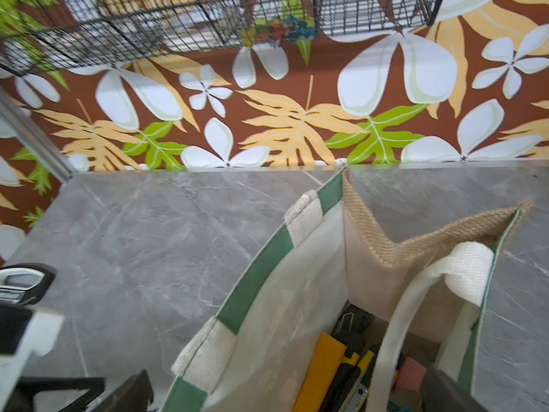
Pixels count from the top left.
Ignoring sideways offset, the pouch located at (283,294) is ahead of the fingertips along the approach axis by 0.144 meters.
